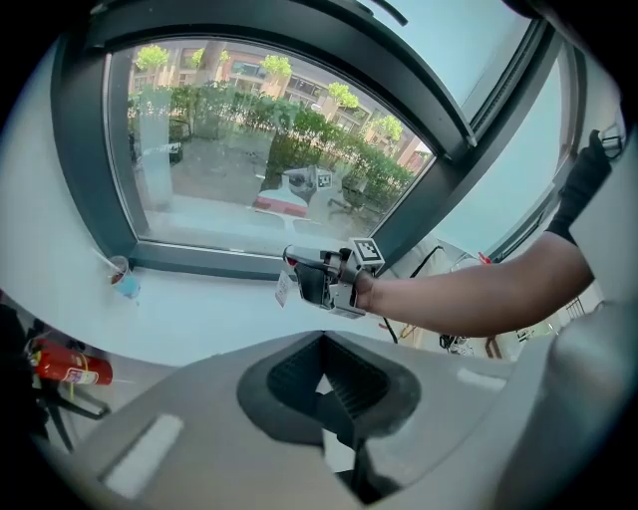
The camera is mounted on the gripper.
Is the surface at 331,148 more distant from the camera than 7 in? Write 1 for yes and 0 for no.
1

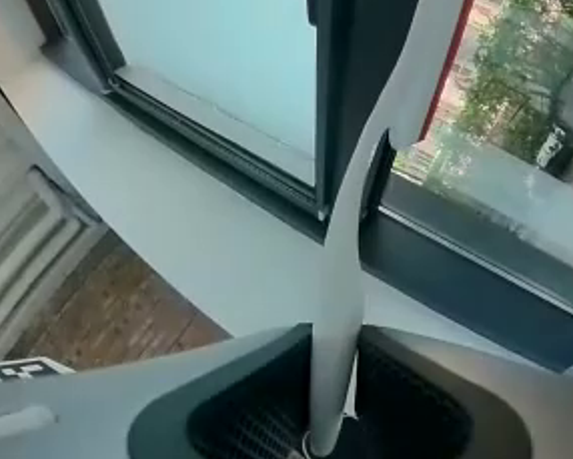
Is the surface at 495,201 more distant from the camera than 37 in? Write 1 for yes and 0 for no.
0

